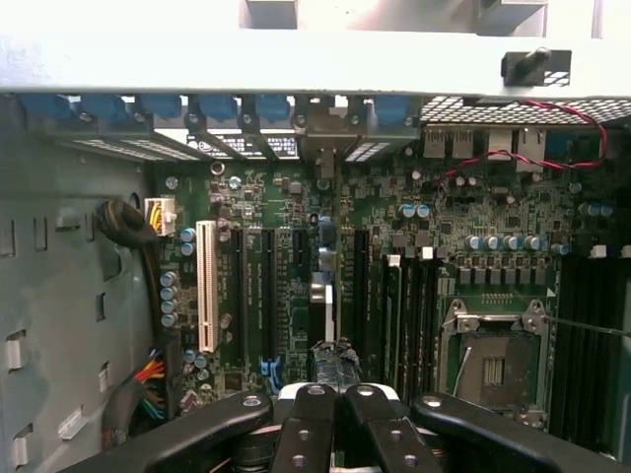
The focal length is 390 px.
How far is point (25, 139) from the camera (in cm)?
14.8
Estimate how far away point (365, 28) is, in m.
0.263
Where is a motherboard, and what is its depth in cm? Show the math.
Location: (421, 263)
Edges: (160, 267), (561, 285)
Apparent size = sqrt((561 - 160)^2 + (285 - 267)^2) = 401 px
Actual size ≈ 27.6 cm
Depth = focal length * actual size / apparent size = 390 * 27.6 / 401 = 26.8 cm
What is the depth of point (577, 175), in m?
0.260
